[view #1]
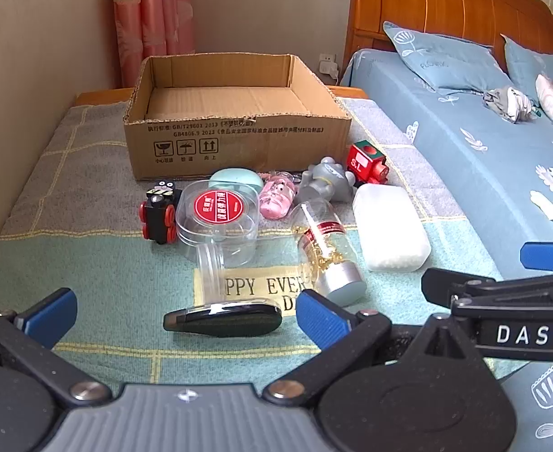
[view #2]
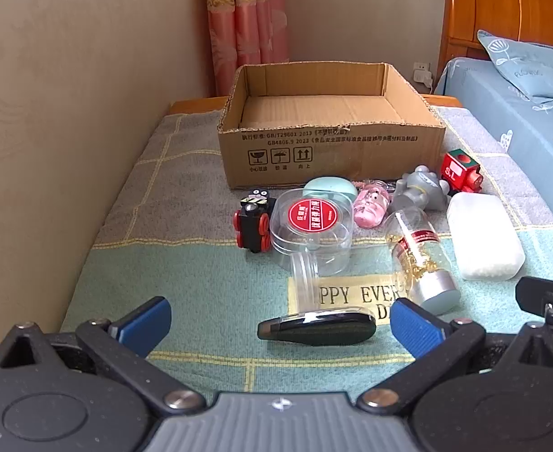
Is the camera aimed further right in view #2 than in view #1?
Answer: No
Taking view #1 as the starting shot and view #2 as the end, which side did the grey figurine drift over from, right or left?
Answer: Left
